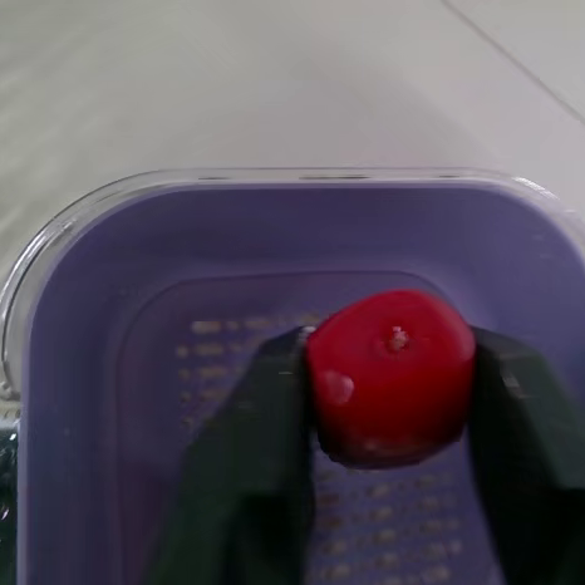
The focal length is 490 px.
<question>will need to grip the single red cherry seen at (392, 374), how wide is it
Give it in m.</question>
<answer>I'd say 0.026 meters.</answer>
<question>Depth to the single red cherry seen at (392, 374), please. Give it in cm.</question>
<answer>The depth is 7.6 centimeters.</answer>
